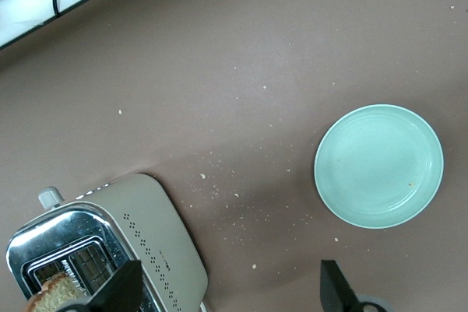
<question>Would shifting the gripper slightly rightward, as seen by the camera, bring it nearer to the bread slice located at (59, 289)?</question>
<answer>No.</answer>
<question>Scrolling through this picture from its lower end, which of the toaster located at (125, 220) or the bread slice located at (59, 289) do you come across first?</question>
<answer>The bread slice.</answer>
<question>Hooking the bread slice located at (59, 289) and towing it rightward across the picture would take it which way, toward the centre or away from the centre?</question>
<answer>Toward the centre.</answer>
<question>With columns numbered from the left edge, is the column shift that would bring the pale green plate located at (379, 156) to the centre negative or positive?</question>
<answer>Negative.</answer>
